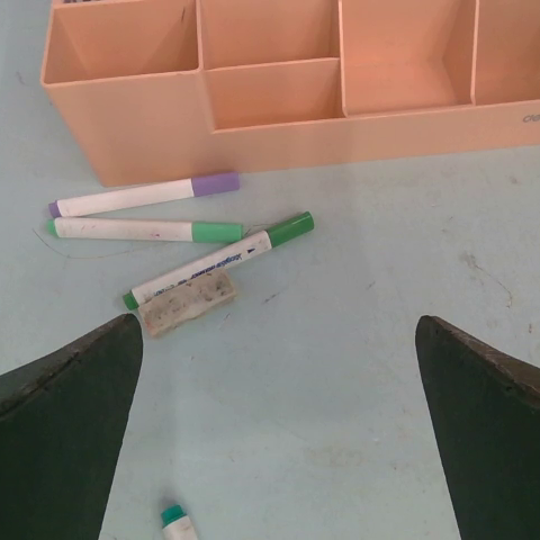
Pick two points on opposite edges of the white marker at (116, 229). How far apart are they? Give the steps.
True span ≈ 12.2 cm
Edge pixels: (48, 227), (242, 233)
Span in the image = √((242 - 48)² + (233 - 227)²) = 194 px
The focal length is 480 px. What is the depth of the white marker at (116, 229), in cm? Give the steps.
Distance from the camera = focal length × true span / span in the image = 480 × 12.2 / 194 = 30.2 cm
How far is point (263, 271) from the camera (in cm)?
29.4
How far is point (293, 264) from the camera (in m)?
0.296
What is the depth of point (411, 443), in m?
0.249
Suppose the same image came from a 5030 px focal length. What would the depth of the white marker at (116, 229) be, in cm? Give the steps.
Distance from the camera = focal length × true span / span in the image = 5030 × 12.2 / 194 = 316.3 cm
